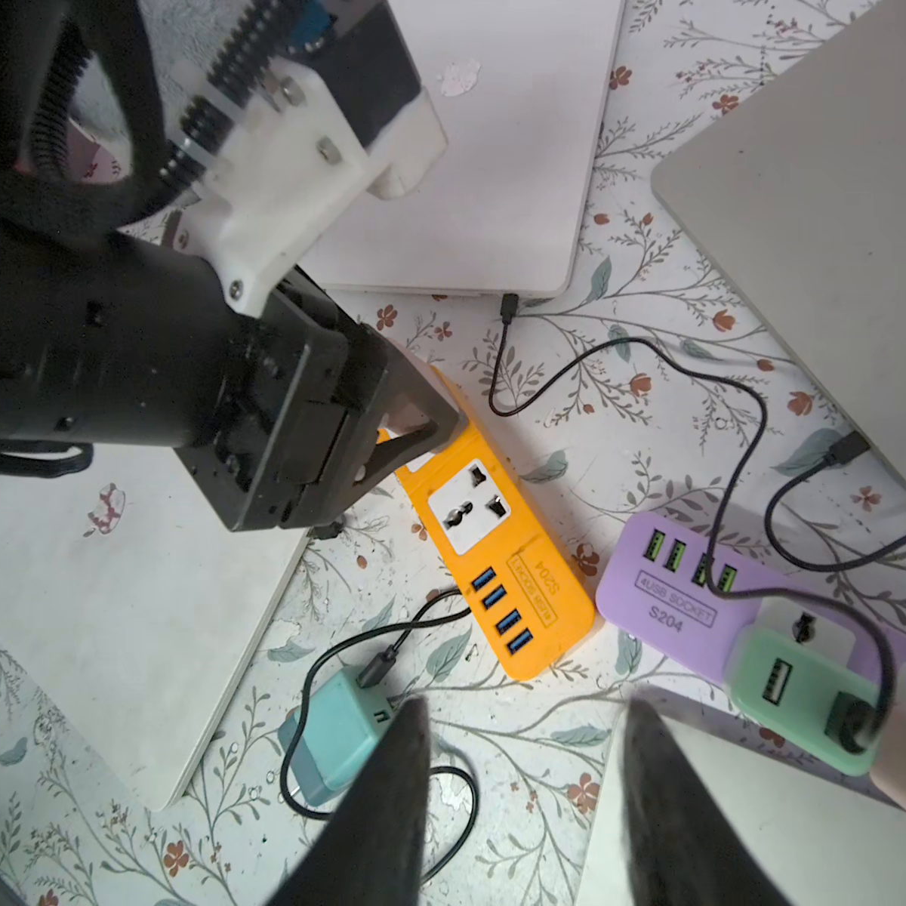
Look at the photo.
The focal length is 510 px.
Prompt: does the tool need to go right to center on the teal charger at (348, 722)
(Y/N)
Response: N.

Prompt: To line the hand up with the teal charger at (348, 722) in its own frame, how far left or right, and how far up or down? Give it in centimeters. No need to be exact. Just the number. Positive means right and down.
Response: [-9, 13]

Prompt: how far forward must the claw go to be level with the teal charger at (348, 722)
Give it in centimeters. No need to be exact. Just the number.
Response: 10

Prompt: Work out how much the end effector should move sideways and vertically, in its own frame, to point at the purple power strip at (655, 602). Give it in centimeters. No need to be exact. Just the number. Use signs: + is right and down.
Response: [5, 6]

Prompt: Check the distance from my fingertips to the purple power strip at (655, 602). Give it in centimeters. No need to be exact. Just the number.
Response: 13

